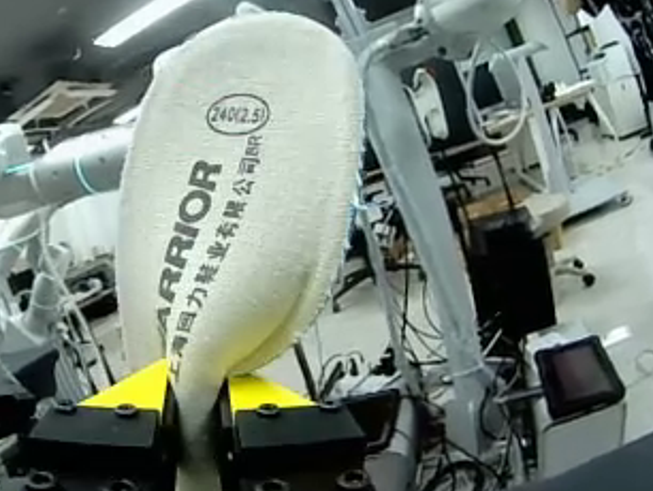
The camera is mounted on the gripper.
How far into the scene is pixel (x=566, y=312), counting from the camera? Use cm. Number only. 195.3
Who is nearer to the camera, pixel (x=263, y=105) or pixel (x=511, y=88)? pixel (x=263, y=105)
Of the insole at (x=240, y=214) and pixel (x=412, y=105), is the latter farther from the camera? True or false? true
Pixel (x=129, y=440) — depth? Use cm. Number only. 7.5
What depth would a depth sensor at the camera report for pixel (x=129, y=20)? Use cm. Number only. 301.2
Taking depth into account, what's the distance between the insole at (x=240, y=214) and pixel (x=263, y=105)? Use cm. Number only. 3.1
